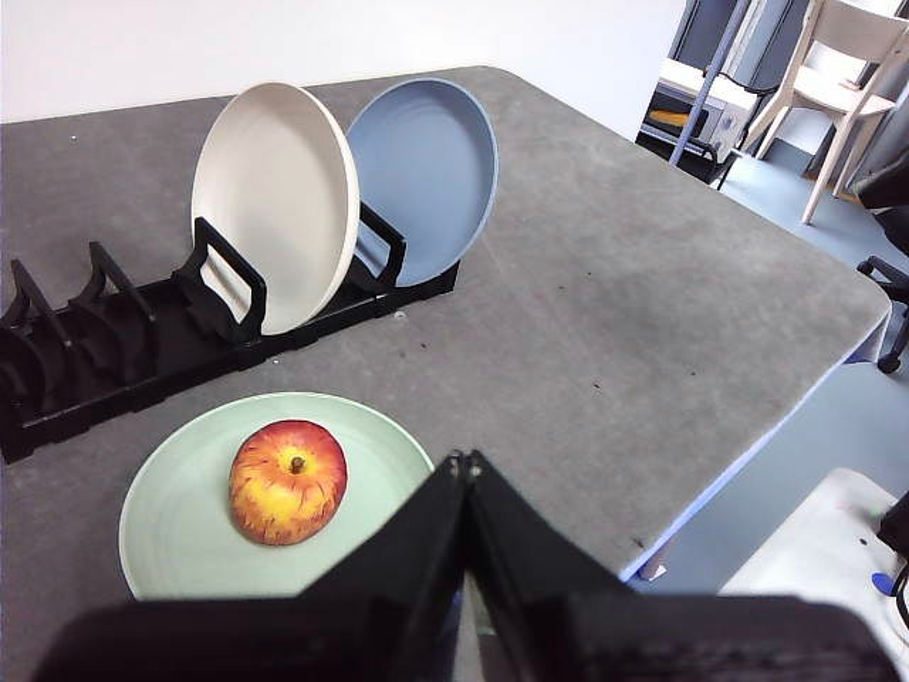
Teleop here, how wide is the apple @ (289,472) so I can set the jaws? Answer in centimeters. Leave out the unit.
6.7
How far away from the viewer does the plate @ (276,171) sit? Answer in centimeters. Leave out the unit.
54.4
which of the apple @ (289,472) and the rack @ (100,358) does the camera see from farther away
rack
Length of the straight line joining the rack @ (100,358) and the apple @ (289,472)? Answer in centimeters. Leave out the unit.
19.9
